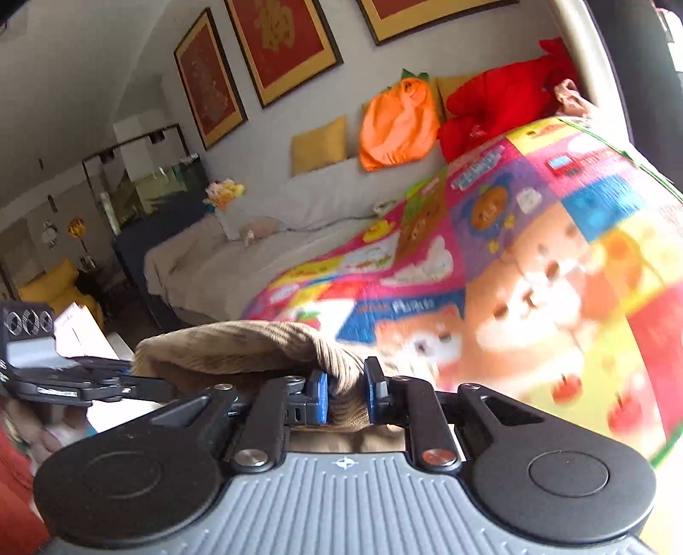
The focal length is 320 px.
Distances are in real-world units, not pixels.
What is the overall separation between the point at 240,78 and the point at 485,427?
2301 millimetres

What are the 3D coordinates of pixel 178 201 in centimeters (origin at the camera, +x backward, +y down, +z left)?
(-227.1, -72.3, 136.1)

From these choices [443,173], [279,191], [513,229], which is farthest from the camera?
[279,191]

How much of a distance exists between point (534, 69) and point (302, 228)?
1337 millimetres

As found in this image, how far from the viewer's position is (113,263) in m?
3.310

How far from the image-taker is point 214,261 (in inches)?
64.00

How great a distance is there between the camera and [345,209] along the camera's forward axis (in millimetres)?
1427

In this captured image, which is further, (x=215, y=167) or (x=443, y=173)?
(x=215, y=167)

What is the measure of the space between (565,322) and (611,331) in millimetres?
59

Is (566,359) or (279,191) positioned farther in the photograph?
(279,191)

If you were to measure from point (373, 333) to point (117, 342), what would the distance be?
134.3 centimetres

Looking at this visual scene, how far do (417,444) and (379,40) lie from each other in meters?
1.576

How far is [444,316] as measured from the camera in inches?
16.87

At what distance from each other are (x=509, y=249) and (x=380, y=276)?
1.050 ft

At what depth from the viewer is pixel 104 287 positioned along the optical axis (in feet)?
10.562

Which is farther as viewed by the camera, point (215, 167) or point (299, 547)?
point (215, 167)

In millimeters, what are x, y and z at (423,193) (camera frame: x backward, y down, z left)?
(-869, -277, -222)

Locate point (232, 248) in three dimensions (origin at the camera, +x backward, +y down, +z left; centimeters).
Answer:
(-173.9, -23.8, 64.5)

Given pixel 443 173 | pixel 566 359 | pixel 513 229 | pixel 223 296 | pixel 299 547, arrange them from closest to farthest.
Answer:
pixel 299 547 → pixel 566 359 → pixel 513 229 → pixel 443 173 → pixel 223 296

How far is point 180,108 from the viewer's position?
2246mm

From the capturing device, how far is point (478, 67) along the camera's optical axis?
956 mm

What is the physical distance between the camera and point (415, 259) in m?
0.645

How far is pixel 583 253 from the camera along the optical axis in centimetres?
27.0
